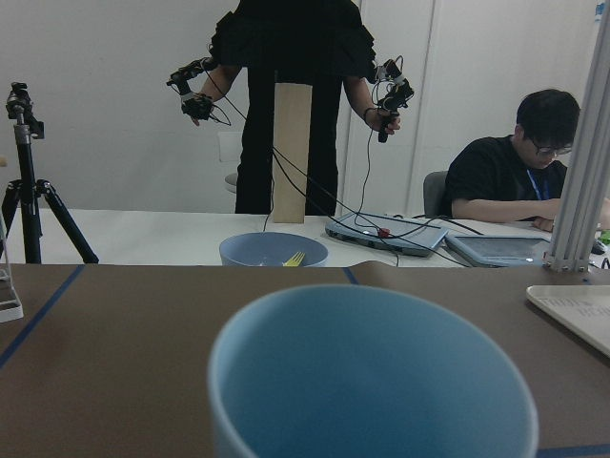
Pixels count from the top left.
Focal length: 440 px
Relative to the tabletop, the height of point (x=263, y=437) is 13.9 cm.
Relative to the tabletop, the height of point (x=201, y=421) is 0.0 cm.
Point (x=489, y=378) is 17.7 cm above the tabletop.
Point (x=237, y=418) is 15.2 cm above the tabletop.
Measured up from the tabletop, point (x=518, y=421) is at 17.6 cm.
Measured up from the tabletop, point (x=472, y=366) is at 17.7 cm.
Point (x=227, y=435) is 18.2 cm above the tabletop.
